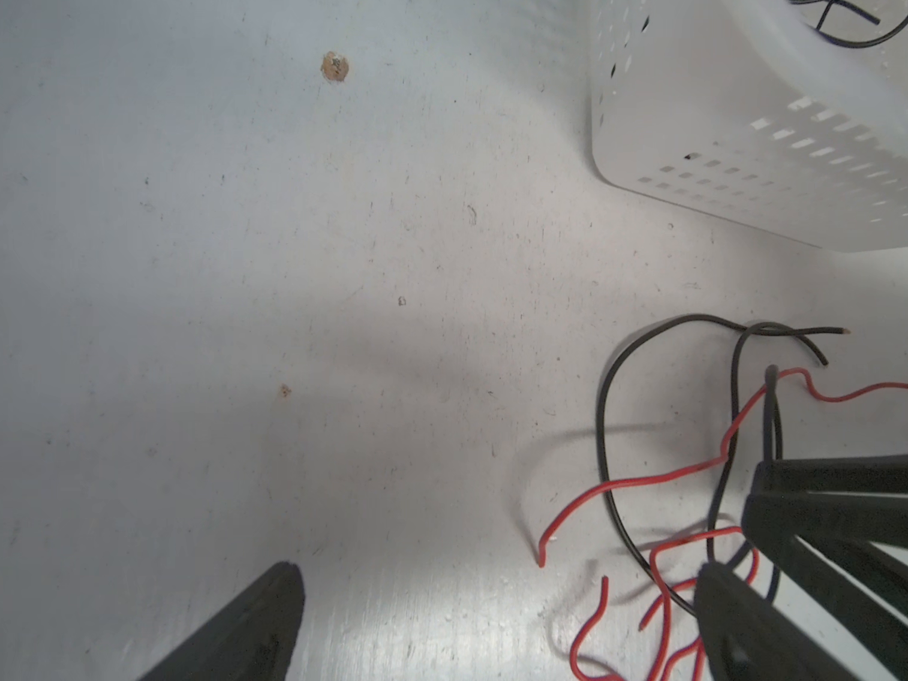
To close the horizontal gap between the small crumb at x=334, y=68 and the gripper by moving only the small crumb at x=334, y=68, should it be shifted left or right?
Right
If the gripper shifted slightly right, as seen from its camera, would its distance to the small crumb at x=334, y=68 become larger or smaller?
Larger
